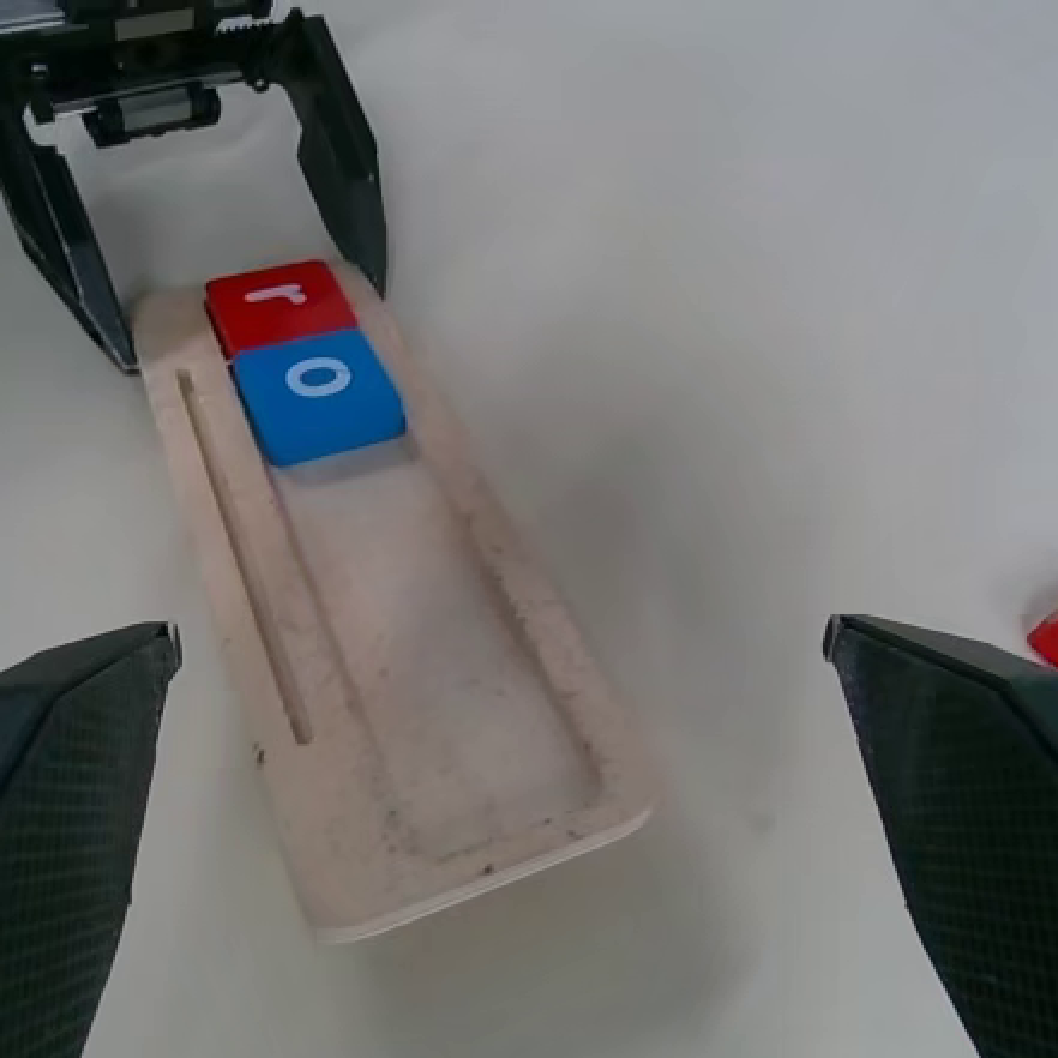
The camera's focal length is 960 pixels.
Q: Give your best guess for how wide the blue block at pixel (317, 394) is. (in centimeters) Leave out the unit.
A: 3.4
